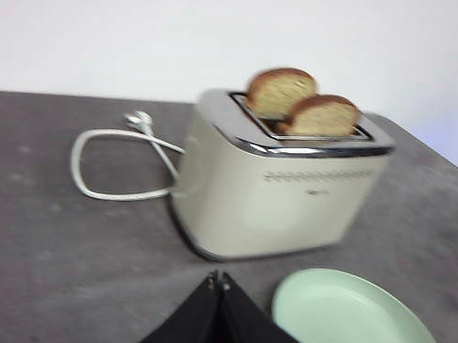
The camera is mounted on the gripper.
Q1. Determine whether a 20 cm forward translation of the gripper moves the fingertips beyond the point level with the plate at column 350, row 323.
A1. nope

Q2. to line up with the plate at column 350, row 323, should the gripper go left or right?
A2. right

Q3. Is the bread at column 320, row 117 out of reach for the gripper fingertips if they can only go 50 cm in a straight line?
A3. nope

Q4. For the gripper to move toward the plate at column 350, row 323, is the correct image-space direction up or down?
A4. down

